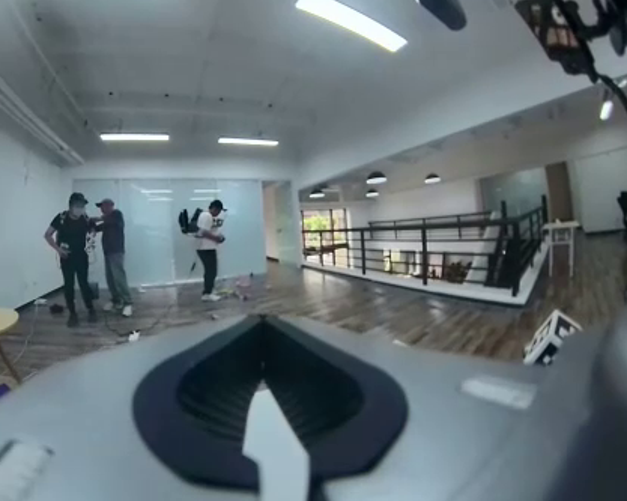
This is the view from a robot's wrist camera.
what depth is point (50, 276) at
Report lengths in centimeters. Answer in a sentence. In this image, the depth of point (50, 276) is roughly 217.0cm.
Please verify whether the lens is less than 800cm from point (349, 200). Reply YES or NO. YES.
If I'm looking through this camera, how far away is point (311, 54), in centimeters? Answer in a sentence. The distance from the camera to point (311, 54) is 244.1cm.
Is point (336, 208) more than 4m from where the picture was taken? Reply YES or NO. YES.
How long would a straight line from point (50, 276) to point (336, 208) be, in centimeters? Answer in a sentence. Point (50, 276) and point (336, 208) sit about 622.1cm from each other.
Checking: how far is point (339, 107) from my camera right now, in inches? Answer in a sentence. Point (339, 107) has a depth from the camera of 147.2in.
